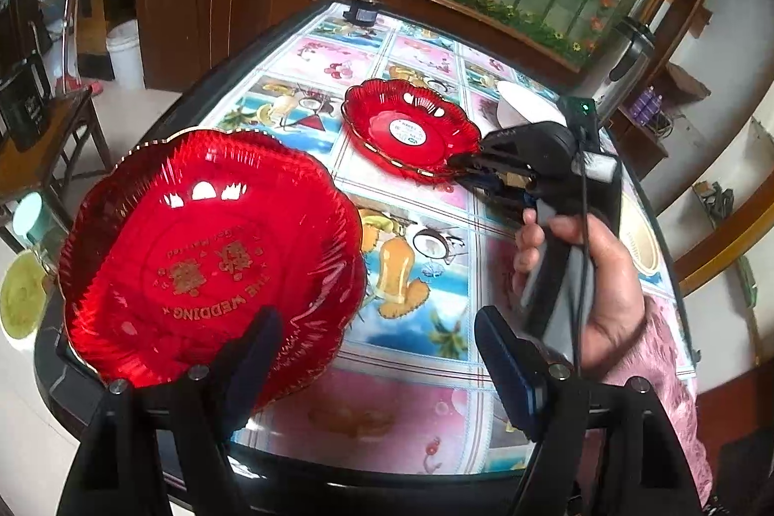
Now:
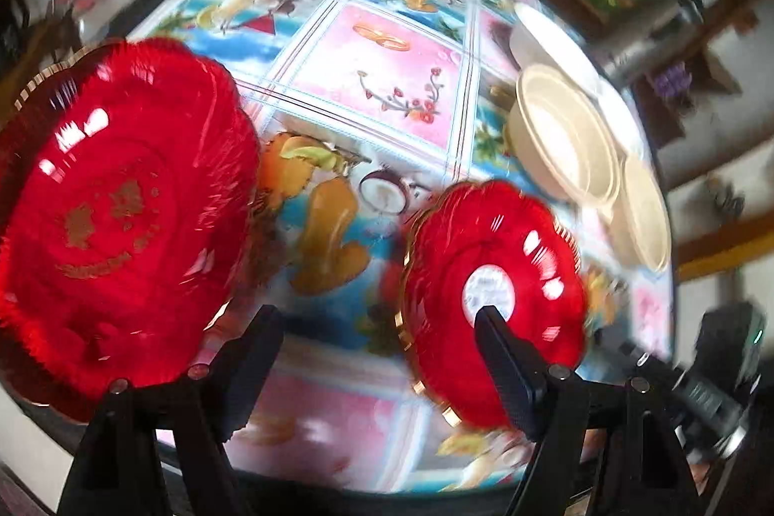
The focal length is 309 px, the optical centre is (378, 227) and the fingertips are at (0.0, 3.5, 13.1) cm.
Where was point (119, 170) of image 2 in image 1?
[222, 234]
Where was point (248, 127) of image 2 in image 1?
[344, 199]
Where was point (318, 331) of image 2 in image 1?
[402, 344]
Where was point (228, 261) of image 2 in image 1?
[342, 300]
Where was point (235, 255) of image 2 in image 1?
[349, 295]
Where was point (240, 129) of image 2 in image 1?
[338, 201]
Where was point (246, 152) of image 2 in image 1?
[347, 217]
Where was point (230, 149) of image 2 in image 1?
[332, 215]
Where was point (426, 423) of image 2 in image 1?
[494, 406]
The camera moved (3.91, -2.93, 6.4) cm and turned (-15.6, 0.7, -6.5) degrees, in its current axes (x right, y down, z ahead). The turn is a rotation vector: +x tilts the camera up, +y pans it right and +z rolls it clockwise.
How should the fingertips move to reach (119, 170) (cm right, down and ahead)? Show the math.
Same point in image 1: (222, 234)
Lens distortion: too large to triangulate
Estimated depth ≈ 13.1 cm
Right of the camera ≈ -15.3 cm
Down from the camera ≈ -3.4 cm
From the fingertips = (right, down, depth) - fingertips = (-15.3, -3.4, 13.1) - (0.0, 3.5, 13.1) = (-15.3, -6.9, 0.0) cm
Between the fingers? no
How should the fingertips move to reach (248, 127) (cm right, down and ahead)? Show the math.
Same point in image 1: (344, 199)
Lens distortion: too large to triangulate
Estimated depth ≈ 12.3 cm
Right of the camera ≈ -5.8 cm
Down from the camera ≈ -4.4 cm
From the fingertips = (right, down, depth) - fingertips = (-5.8, -4.4, 12.3) - (0.0, 3.5, 13.1) = (-5.8, -7.9, -0.8) cm
Between the fingers? no
